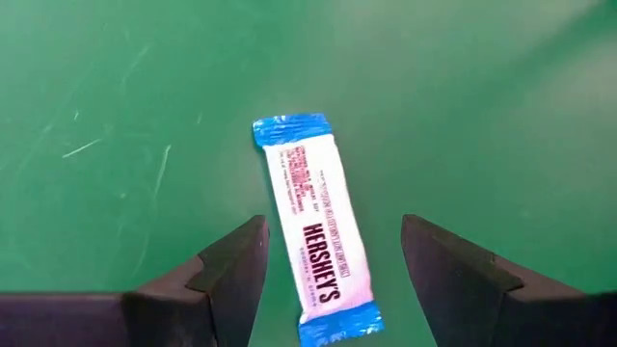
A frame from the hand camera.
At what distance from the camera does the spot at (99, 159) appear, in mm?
120 millimetres
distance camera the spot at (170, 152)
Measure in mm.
127 millimetres
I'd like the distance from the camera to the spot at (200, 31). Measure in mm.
140 millimetres
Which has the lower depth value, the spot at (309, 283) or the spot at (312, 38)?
the spot at (309, 283)
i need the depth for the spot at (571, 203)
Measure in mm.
179 millimetres
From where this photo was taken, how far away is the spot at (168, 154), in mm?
127 millimetres
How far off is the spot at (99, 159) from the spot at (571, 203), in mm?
242 millimetres
